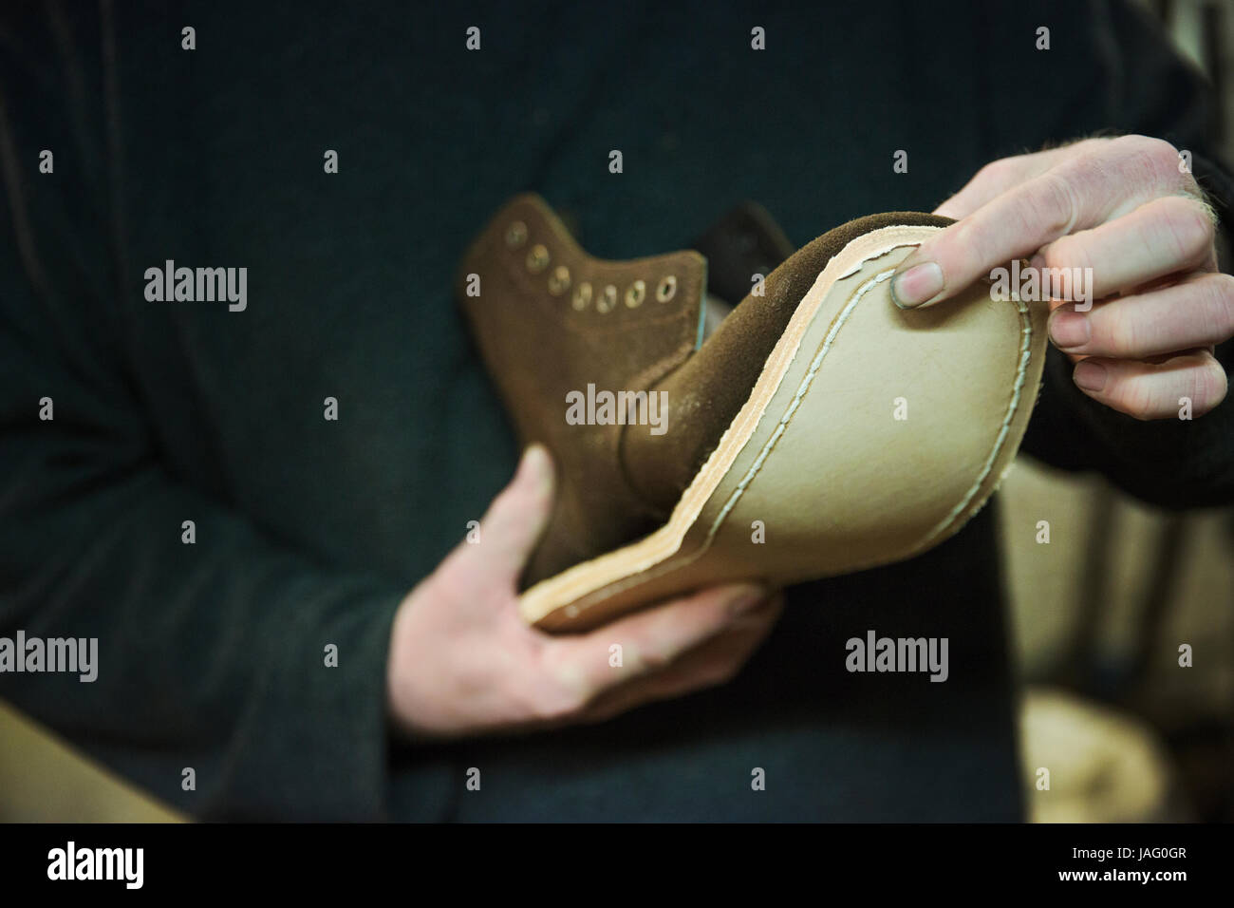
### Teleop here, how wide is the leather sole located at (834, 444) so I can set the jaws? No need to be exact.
96 millimetres

